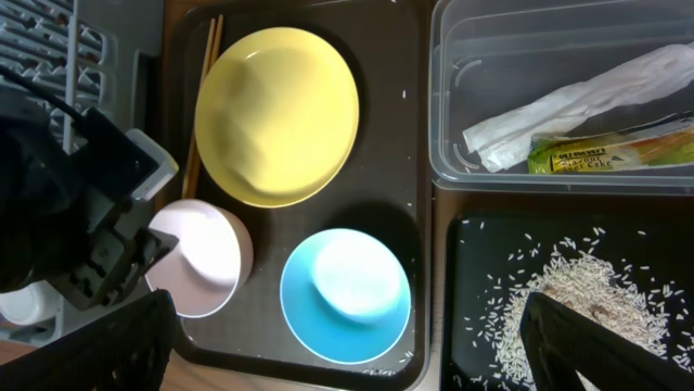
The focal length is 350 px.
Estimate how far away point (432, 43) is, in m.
0.331
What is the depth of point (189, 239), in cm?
40.3
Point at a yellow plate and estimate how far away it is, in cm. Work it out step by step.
Position in the image: (278, 99)
Edge pixels: (277, 28), (277, 206)
Apparent size = 206 - 28 = 178 px
True size ≈ 19.0 cm
Distance = focal length · true size / apparent size = 350 · 19.0 / 178 = 37.4 cm
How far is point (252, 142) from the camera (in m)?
0.387
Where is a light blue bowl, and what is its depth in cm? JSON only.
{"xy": [345, 341], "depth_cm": 33.4}
